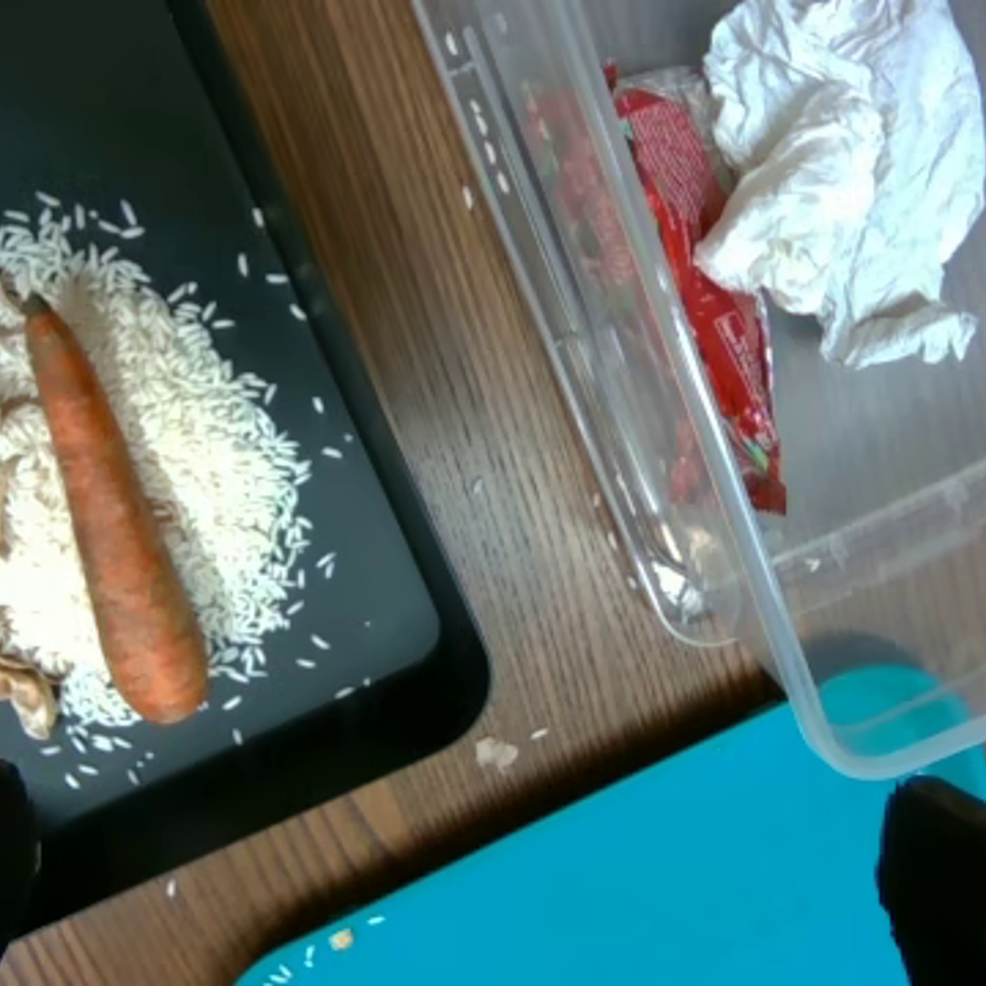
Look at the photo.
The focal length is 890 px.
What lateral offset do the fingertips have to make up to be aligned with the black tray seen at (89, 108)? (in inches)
4.0 in to the left
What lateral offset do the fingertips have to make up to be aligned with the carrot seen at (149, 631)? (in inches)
3.5 in to the left
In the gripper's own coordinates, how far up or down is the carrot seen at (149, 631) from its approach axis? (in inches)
2.9 in down
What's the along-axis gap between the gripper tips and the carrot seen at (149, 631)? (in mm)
141 mm
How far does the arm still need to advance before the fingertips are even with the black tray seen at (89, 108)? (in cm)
19.6 cm
